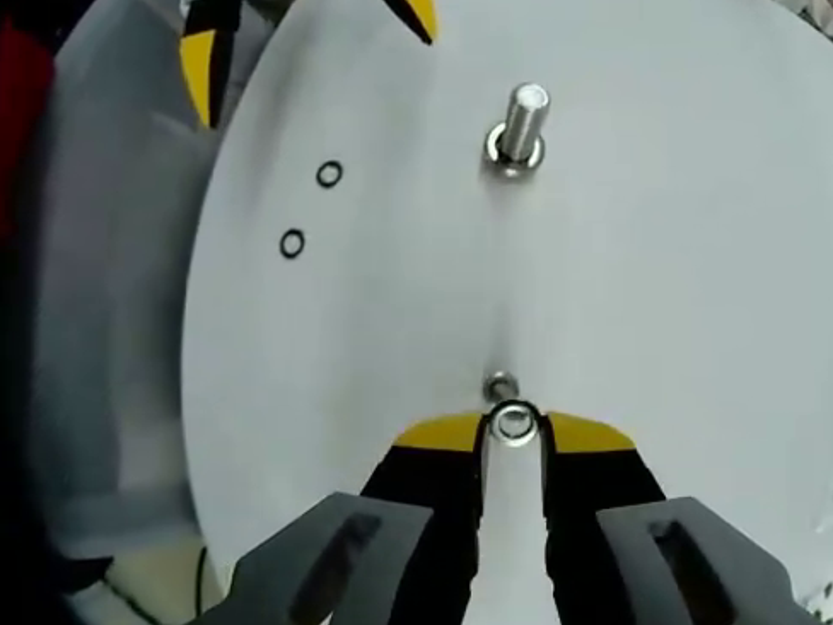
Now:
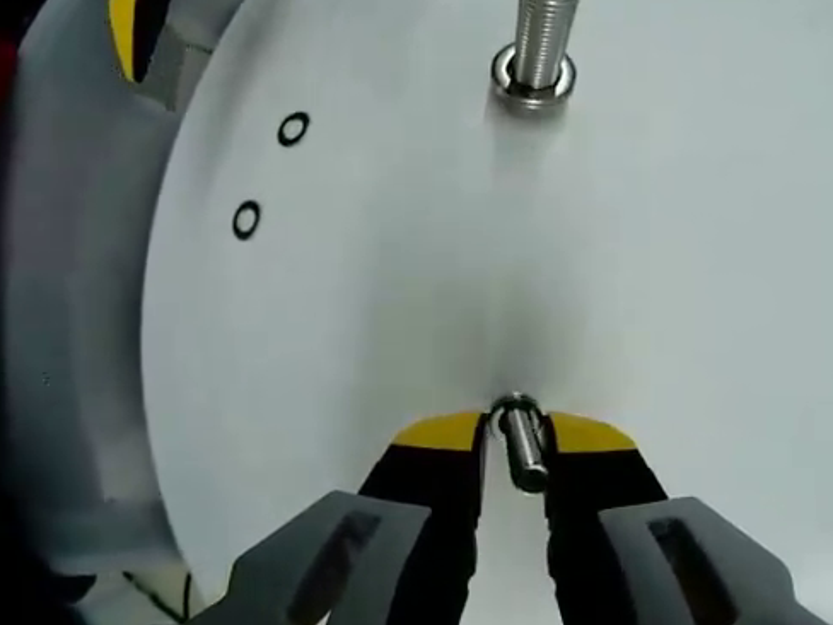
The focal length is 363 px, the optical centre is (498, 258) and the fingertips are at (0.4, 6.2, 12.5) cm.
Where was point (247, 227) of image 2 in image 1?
[293, 250]
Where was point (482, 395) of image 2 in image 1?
[479, 397]
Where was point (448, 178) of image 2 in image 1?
[452, 223]
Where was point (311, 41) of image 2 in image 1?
[338, 97]
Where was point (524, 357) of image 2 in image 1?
[510, 364]
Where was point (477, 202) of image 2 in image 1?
[473, 241]
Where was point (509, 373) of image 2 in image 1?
[499, 376]
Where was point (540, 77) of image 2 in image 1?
[518, 153]
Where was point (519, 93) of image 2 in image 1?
[503, 163]
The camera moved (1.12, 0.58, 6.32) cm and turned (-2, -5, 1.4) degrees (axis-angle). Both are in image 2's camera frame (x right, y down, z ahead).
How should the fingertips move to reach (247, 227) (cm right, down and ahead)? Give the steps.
Same point in image 1: (293, 250)
Lens distortion: too large to triangulate
Depth ≈ 14.3 cm
Right of the camera ≈ -12.0 cm
Down from the camera ≈ -1.5 cm
Offset = (right, down, depth) - fingertips = (-12.0, -1.5, 14.3) - (0.4, 6.2, 12.5) = (-12.4, -7.7, 1.8) cm
Between the fingers? no
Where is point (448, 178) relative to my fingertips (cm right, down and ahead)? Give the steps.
Same point in image 1: (452, 223)
Lens distortion: small
Without the rotation = (452, 223) rotated by (2, 5, -1.4) degrees = (483, 211)
Shift in x = 483 - 448 = 35 px
Pixels from centre = 483 - 498 = -15 px
Depth = (focal length × move right - pixels from centre × move ahead) / shift = (363 × 1.12 - (-15) × 6.32) / 35 = (406.56 - (-94.8)) / 35 = 501.36 / 35 = 14.3 cm
Right of the camera = (x - centre x) × depth / focal length = (448 - 498) × 14.3 / 363 = -2.0 cm
Down from the camera = (y - centre y) × depth / focal length = (178 - 258) × 14.3 / 363 = -3.2 cm
Offset = (right, down, depth) - fingertips = (-2.0, -3.2, 14.3) - (0.4, 6.2, 12.5) = (-2.4, -9.4, 1.8) cm
Between the fingers? no
